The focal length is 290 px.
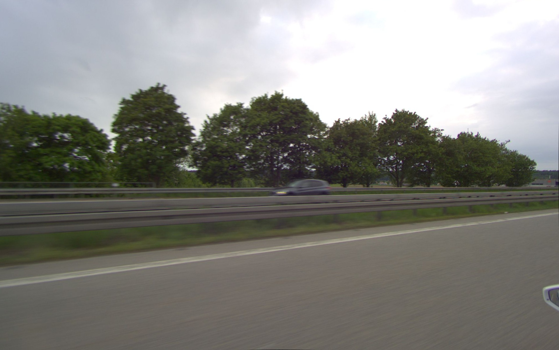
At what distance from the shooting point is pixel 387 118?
4367 centimetres

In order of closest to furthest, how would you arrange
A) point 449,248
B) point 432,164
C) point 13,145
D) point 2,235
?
point 2,235, point 449,248, point 13,145, point 432,164

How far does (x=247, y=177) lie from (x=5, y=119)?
76.8 ft

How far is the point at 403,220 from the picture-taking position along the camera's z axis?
974 centimetres

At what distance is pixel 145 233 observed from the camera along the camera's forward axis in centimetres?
650

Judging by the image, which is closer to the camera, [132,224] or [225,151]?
[132,224]

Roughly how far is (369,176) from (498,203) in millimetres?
25816

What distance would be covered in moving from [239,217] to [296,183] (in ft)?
97.1

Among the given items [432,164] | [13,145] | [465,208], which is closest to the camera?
[465,208]

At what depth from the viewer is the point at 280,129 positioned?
98.3 feet

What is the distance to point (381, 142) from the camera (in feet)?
135

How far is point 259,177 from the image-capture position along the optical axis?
32520mm

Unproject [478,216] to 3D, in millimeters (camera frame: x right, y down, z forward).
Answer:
(8204, 1562, 11955)

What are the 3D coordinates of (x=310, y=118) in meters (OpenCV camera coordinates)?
(3.03, -5.92, 30.01)

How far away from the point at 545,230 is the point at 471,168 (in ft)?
152

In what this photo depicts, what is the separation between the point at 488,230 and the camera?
8.76 metres

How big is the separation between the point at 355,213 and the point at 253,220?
137 inches

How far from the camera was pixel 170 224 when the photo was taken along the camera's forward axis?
6144 mm

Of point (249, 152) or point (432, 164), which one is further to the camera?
point (432, 164)

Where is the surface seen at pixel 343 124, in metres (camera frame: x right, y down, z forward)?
(8.01, -6.53, 37.31)

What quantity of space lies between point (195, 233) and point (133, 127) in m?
22.7

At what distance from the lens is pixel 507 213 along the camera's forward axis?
13.3m

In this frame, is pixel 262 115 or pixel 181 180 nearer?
pixel 262 115
